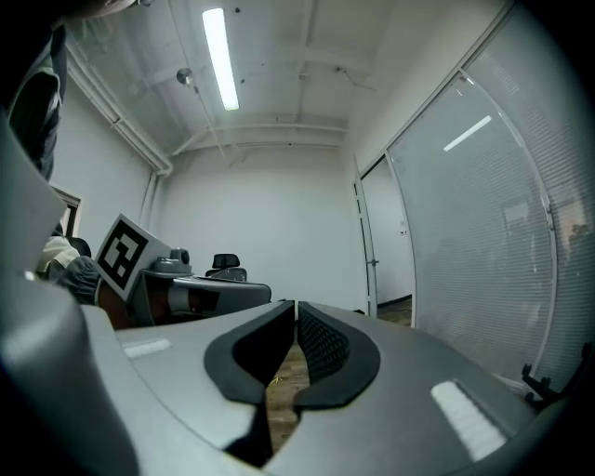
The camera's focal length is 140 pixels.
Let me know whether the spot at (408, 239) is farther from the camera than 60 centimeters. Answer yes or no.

Yes.

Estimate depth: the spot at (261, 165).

243 centimeters.

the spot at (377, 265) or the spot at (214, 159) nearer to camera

The spot at (377, 265).

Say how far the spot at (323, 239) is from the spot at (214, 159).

263 centimeters.

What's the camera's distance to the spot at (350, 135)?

214 centimeters.

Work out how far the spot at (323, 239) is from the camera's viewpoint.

227 centimeters.

